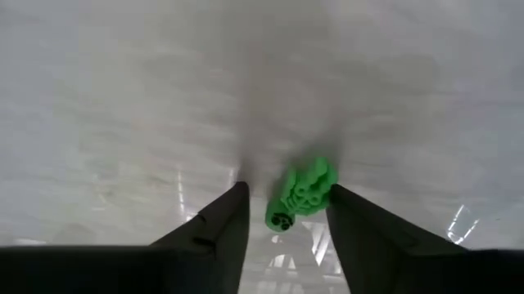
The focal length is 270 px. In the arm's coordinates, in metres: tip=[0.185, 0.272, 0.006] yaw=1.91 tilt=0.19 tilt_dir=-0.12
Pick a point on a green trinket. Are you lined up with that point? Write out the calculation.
Green trinket: at (300, 193)
Spot straight below the gripper: (288, 193)
Offset right in the image ≈ 0.005 m
Offset up in the image ≈ 0.007 m
Image right, in the arm's axes = (cos(yaw), sin(yaw)) = (cos(1.91), sin(1.91)) = (-0.333, 0.943)
Image up, in the arm's axes = (-sin(yaw), cos(yaw)) = (-0.943, -0.333)
Move = offset right × image right + offset up × image up = 0.005 × (-0.333, 0.943) + 0.007 × (-0.943, -0.333) = (-0.008, 0.002) m
Target = tip + move = (0.185, 0.272) + (-0.008, 0.002) = (0.177, 0.274) m
Length of the move = √((-0.008)² + 0.002²) = 0.008 m
Lined up (within 0.02 m)? 0.008 < 0.02, so yes
